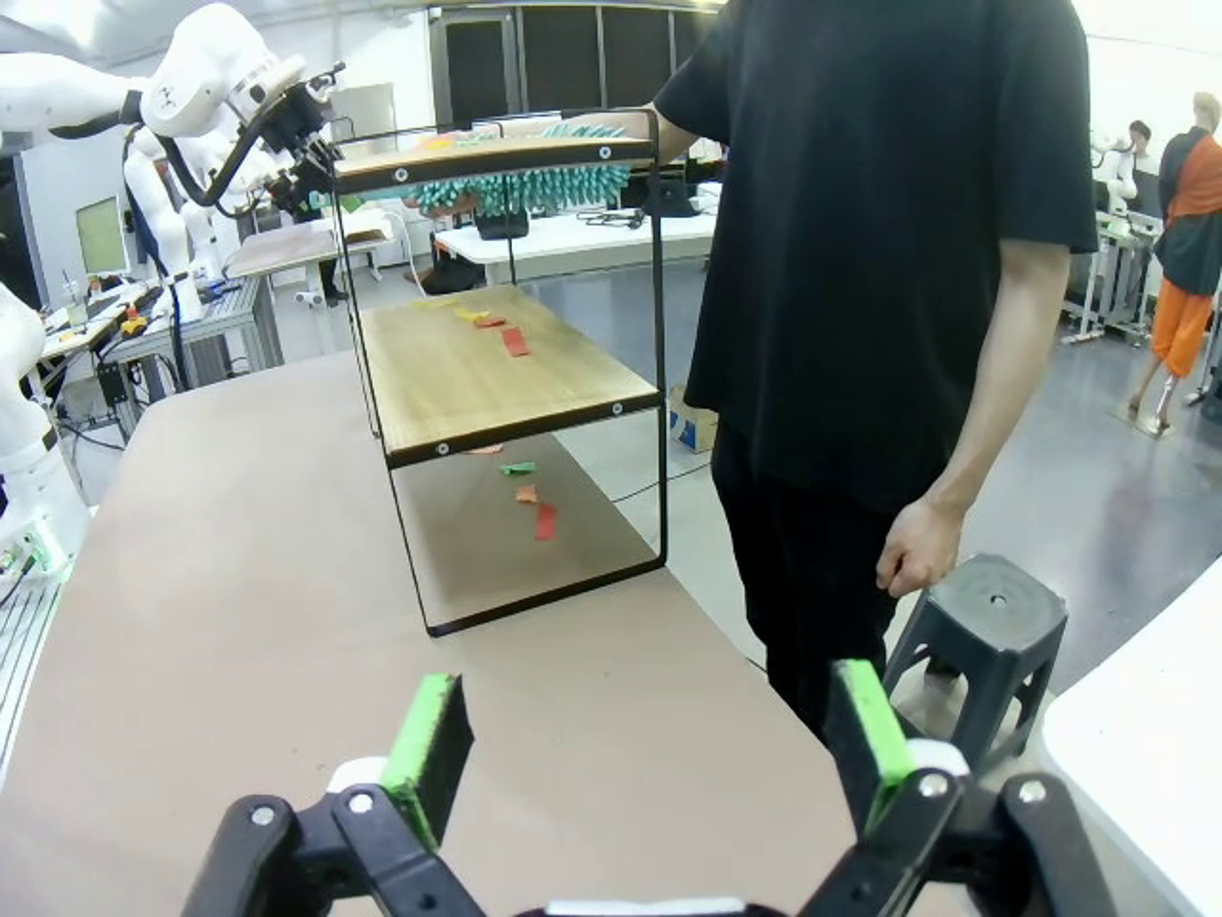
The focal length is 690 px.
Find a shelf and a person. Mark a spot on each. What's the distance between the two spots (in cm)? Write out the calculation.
Shelf: at (499, 373), depth ~ 56.0 cm
Person: at (862, 287), depth ~ 56.1 cm
Difference across the image ~ 32.3 cm
Depth difference = 56.1 - 56.0 = 0.1 cm
Distance = sqrt(difference across the image**2 + depth difference**2) = sqrt(32.3**2 + 0.1**2) = 32.3 cm
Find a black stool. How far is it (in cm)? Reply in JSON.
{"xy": [984, 621], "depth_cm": 105.6}
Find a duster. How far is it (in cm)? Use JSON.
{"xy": [533, 188], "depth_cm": 45.5}
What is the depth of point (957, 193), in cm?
48.2
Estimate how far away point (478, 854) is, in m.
0.354
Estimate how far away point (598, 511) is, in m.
0.669
